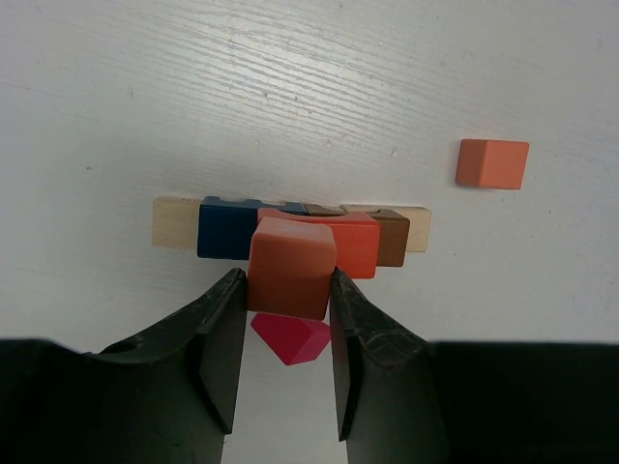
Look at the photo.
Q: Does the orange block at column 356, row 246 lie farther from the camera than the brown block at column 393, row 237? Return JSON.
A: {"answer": false}
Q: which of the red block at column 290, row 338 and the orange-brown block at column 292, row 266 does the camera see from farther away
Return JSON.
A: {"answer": "red block"}
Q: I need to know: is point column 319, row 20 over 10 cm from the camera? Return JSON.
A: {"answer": true}
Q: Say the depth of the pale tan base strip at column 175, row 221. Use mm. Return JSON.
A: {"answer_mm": 232}
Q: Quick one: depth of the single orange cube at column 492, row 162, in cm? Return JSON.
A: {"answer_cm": 23.3}
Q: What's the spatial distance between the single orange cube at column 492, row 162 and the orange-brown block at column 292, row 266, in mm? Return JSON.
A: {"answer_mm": 164}
